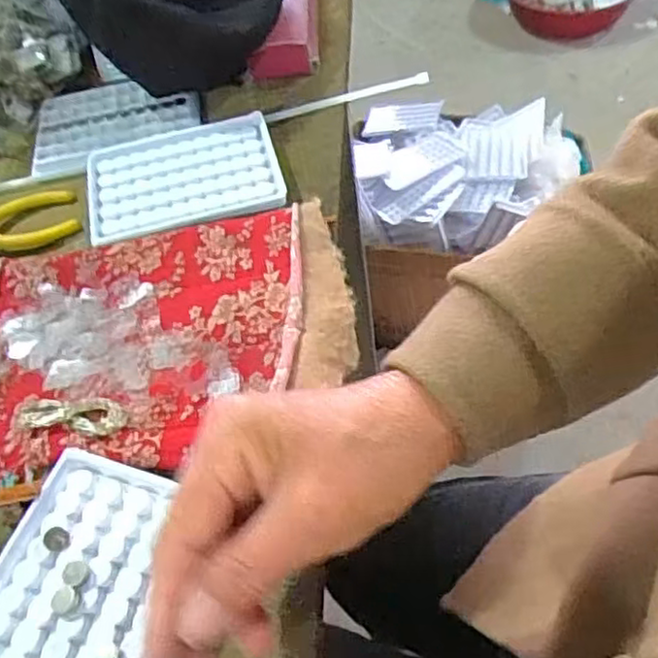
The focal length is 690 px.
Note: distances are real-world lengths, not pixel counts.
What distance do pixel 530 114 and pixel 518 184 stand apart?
0.148 m

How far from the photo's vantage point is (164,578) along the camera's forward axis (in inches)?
8.87

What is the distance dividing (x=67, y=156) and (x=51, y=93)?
0.258ft

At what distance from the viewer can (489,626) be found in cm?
37.5

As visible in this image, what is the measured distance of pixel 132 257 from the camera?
0.424 metres

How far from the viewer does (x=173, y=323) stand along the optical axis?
0.393 metres

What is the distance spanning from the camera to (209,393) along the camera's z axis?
359 millimetres

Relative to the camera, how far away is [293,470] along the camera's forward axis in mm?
231

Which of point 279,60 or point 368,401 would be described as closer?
point 368,401

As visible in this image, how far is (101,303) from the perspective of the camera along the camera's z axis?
408mm

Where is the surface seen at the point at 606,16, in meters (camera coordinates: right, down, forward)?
(0.672, -0.759, 1.666)

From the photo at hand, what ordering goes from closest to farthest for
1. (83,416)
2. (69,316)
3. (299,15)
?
(83,416) < (69,316) < (299,15)

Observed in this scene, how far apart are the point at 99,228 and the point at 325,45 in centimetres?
25.0

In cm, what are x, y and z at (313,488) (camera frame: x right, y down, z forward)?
(-0.5, 5.3, 22.9)

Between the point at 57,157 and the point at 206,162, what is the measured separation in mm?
121

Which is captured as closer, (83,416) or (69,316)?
(83,416)

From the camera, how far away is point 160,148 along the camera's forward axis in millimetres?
490

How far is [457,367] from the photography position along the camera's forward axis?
0.256 m

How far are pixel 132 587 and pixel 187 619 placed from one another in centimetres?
8.8

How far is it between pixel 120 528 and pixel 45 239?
22.8 cm

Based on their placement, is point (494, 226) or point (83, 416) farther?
point (494, 226)

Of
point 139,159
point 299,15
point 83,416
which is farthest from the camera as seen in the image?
point 299,15

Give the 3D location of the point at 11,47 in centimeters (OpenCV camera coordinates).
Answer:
(-24.0, -21.3, 52.0)
